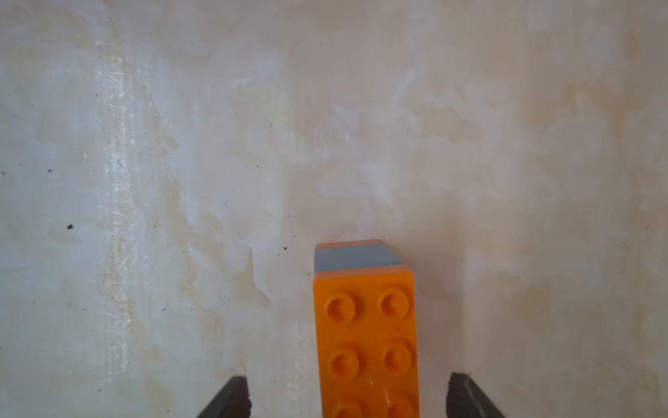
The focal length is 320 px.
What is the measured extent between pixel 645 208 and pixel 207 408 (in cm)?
22.6

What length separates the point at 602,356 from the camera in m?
0.17

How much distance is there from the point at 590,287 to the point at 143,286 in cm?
23.1

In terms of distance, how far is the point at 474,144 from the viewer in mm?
158

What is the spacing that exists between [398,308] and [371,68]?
10.6 centimetres

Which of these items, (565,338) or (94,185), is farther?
(565,338)

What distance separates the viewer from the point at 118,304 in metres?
0.15

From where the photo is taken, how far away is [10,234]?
145 mm

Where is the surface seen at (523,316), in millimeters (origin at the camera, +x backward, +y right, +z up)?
(-166, 103, -54)

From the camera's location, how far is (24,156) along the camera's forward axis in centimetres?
14.4

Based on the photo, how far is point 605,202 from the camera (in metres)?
0.17

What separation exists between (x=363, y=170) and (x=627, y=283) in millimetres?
160

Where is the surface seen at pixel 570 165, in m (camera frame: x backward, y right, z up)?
(-0.162, 0.125, 0.021)

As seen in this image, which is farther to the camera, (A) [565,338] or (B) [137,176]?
(A) [565,338]

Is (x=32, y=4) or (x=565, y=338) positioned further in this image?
(x=565, y=338)

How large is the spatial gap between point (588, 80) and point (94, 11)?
0.775ft

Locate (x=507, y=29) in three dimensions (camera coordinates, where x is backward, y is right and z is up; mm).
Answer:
(-155, 87, 83)

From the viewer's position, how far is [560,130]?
16.1cm

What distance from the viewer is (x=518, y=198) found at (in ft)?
0.53

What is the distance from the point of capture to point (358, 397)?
100mm

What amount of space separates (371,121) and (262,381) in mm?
131
